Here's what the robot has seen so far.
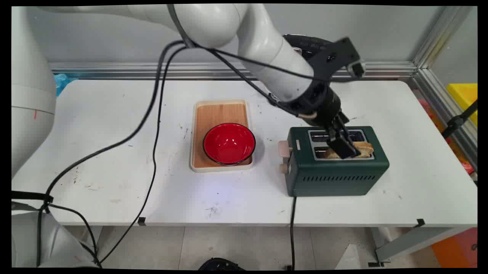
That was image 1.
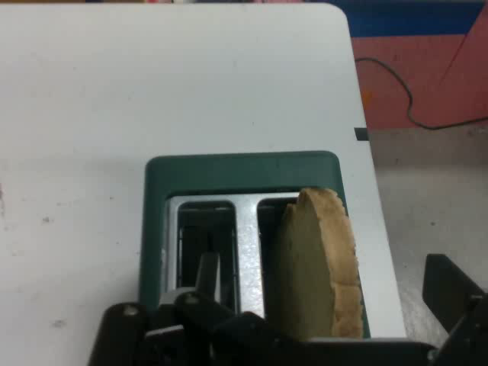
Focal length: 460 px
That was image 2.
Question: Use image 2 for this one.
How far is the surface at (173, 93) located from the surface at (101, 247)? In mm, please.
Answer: 197 mm

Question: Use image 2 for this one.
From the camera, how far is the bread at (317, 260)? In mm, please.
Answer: 225 mm

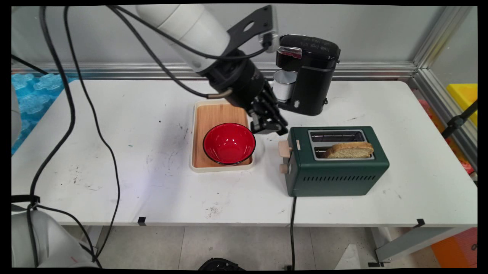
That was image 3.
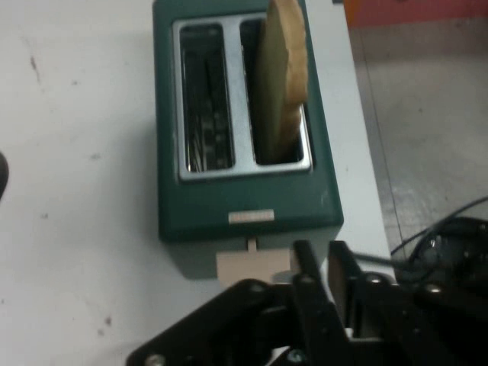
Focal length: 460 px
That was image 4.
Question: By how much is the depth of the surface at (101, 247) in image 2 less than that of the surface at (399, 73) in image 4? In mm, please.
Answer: 724 mm

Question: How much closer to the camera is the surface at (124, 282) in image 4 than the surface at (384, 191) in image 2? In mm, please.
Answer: 622 mm

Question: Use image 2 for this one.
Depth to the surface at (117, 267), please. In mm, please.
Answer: 426 mm

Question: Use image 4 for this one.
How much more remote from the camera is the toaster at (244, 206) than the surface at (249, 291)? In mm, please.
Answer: 173 mm

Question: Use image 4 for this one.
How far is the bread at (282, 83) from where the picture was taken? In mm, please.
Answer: 307 mm

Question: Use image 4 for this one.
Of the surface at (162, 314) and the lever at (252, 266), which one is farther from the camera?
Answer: the surface at (162, 314)

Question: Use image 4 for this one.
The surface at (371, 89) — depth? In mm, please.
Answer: 1145 mm

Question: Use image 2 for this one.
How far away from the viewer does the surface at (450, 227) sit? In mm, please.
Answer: 1033 mm

